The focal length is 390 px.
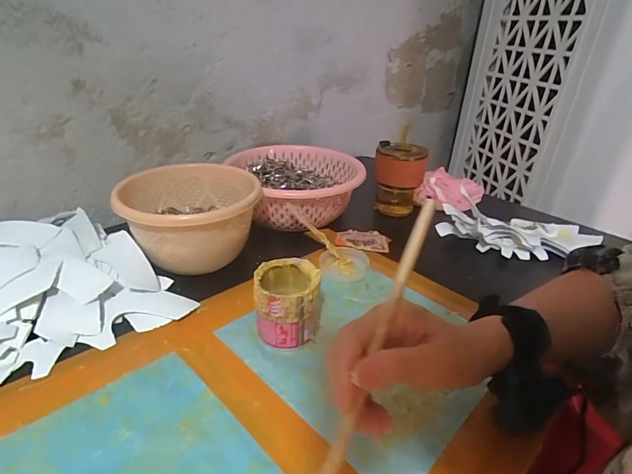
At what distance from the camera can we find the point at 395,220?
662 mm

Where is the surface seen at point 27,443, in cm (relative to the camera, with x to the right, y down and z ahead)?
(-22.2, 15.9, 29.8)

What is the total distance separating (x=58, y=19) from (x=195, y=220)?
11.65 inches

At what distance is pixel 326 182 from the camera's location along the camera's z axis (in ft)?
2.320

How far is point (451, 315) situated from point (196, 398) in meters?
0.290

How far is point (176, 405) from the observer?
332 millimetres

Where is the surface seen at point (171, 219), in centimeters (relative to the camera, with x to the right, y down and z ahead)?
(-15.5, -1.9, 41.4)

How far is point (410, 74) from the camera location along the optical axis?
0.951m

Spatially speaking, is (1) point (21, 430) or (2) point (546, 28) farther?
(2) point (546, 28)

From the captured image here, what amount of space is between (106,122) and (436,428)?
1.801 feet

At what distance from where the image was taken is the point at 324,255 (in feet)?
1.740

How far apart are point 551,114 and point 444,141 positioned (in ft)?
1.253

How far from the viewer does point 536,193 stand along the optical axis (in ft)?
2.681

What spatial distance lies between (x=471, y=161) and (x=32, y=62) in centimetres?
94.3

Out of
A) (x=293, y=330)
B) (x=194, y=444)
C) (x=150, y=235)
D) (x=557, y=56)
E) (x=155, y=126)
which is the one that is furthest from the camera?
(x=557, y=56)

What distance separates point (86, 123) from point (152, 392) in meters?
0.380

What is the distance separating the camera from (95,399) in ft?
1.102

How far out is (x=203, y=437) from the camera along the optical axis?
30.9 cm

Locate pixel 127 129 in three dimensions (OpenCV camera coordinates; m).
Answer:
(-0.273, -0.156, 0.559)

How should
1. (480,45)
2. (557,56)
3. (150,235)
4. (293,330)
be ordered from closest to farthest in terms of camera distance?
(293,330) → (150,235) → (557,56) → (480,45)

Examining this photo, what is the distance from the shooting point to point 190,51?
559mm

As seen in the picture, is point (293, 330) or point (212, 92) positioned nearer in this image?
point (293, 330)

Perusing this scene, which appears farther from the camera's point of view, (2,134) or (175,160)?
(175,160)
